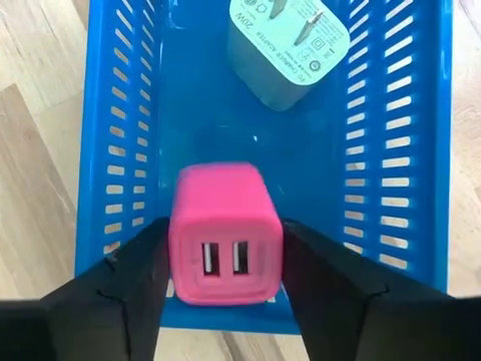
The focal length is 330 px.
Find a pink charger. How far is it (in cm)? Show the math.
Location: (224, 250)
Edges: (168, 234), (282, 234)
Apparent span = 282 - 168 = 114 px
Real span ≈ 3.1 cm
Distance from the camera = focal length × real span / apparent span = 330 × 3.1 / 114 = 9.0 cm
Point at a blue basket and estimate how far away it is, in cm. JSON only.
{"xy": [105, 150], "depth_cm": 11.1}
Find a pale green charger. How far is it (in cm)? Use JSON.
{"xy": [287, 50], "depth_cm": 11.7}
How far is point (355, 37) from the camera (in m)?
0.15
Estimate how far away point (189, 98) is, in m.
0.16
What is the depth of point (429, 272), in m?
0.10
